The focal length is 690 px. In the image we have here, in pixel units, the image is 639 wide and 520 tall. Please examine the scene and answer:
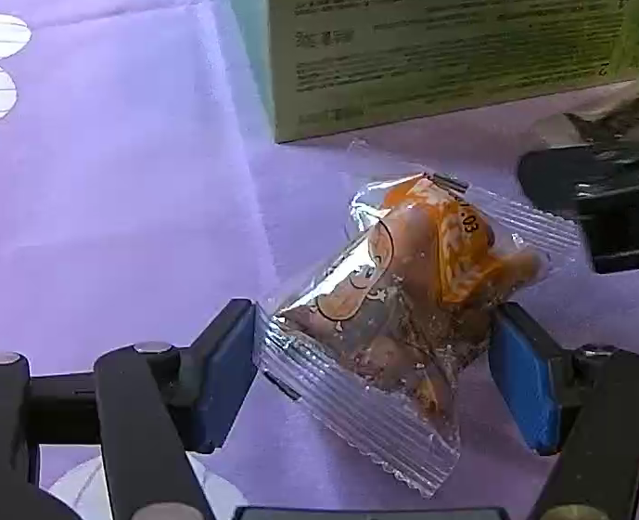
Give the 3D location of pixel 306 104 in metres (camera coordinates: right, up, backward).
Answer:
(-0.004, 0.050, -0.222)

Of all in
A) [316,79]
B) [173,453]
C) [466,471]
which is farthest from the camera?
[316,79]

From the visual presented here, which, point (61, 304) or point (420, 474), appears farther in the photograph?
point (61, 304)

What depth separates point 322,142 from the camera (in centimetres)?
23.3

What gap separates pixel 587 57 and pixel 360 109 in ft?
0.294

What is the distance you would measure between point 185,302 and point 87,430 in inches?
3.66

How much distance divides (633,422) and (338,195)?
14.6cm

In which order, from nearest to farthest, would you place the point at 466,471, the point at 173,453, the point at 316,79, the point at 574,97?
the point at 173,453 < the point at 466,471 < the point at 316,79 < the point at 574,97

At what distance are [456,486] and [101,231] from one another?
0.126 meters

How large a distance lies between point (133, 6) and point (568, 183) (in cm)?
20.8

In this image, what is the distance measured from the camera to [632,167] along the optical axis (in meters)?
0.146

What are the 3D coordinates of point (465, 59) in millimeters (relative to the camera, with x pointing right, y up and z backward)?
(49, 67, -224)

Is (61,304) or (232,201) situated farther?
(232,201)

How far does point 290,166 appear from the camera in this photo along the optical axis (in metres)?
0.225

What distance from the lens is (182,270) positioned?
7.80 inches

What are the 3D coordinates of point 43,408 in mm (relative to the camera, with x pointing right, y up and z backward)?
(-41, -23, -97)

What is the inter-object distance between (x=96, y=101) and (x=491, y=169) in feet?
0.475

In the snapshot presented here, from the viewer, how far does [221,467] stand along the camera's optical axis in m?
0.161

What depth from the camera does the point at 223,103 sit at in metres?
0.245

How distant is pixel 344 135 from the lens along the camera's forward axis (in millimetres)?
234

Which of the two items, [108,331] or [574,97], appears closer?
[108,331]

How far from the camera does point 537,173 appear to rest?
0.640 ft

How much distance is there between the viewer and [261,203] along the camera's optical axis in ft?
0.705
